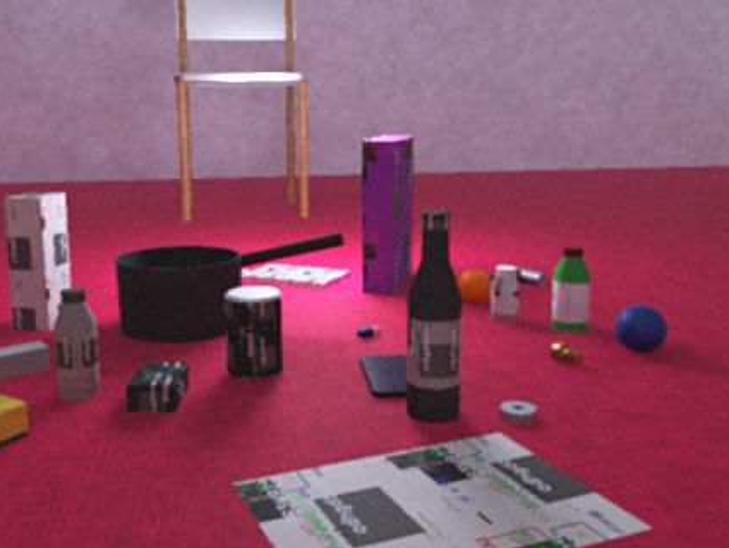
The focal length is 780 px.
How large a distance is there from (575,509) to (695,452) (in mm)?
192

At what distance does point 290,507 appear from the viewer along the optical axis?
69.3 centimetres

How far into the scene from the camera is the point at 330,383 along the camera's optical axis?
39.46 inches

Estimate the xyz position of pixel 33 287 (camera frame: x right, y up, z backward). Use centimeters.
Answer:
(-52.6, -2.3, -120.9)

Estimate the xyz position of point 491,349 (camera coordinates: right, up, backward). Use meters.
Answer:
(0.180, -0.108, -1.152)

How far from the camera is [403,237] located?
5.080 ft

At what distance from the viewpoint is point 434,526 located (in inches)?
26.36

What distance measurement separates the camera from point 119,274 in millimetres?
1182

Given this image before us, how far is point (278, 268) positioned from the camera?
1.644m

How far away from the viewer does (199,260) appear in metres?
1.333

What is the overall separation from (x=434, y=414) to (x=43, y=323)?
2.240 ft

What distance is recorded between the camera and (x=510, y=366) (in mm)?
1078

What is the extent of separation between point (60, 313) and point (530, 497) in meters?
0.569

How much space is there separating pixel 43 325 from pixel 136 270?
0.206m

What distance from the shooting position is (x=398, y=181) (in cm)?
146.9

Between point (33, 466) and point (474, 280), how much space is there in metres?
0.835

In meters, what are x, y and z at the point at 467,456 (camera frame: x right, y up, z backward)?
(0.101, -0.181, -0.804)
